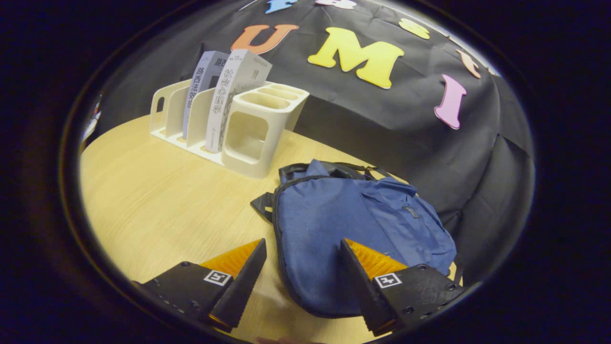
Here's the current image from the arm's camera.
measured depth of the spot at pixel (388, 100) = 47 cm
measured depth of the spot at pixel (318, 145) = 58 cm
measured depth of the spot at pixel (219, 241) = 17 cm
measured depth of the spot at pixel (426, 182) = 60 cm
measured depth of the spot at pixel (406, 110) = 46 cm
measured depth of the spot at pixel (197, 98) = 22 cm
